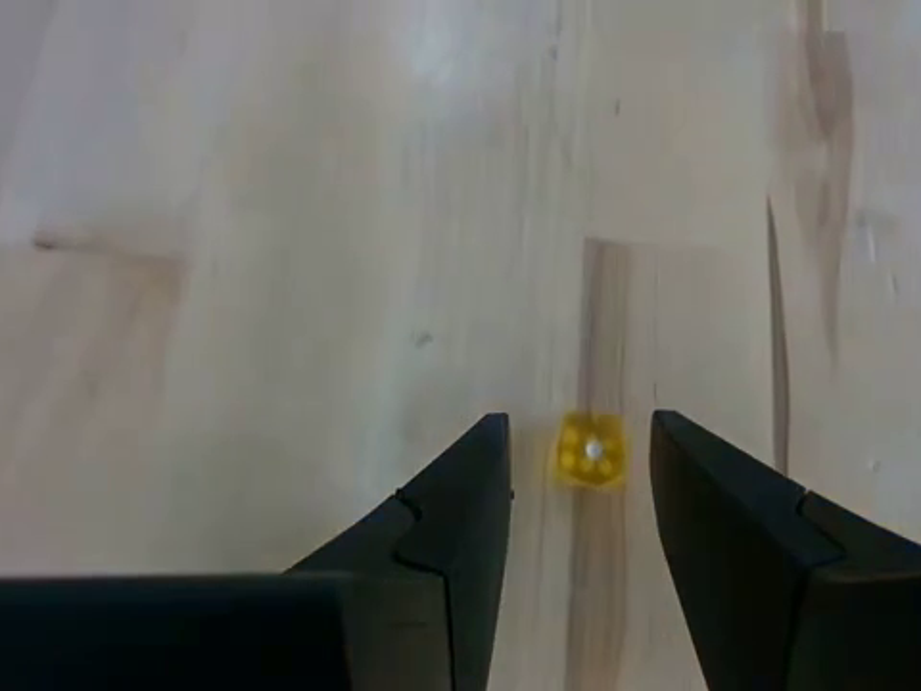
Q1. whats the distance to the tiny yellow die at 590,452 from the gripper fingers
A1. ~0.020 m.

